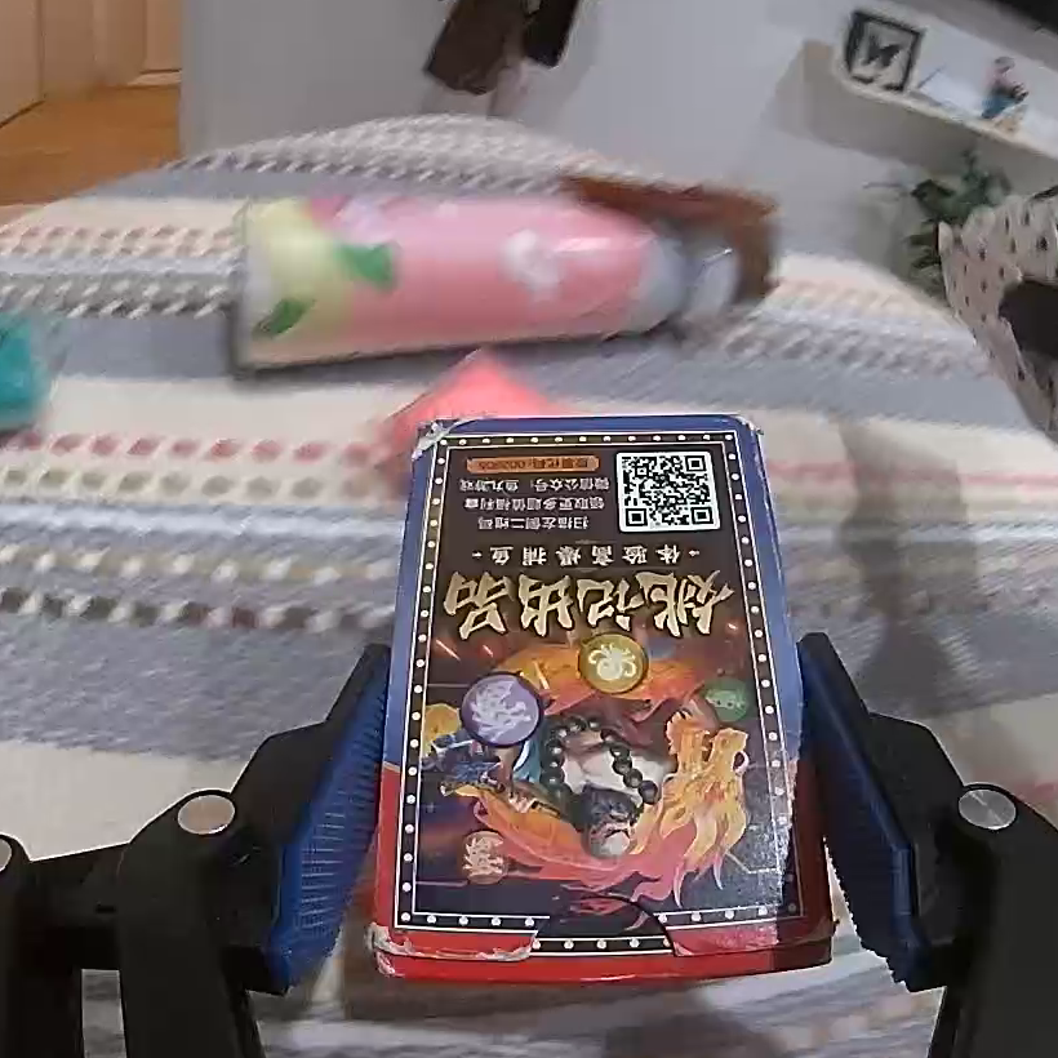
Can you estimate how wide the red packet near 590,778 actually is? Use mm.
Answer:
56 millimeters
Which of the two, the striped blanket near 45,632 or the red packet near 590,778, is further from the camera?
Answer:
the striped blanket
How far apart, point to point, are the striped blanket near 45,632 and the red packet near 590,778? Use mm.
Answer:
146 millimeters
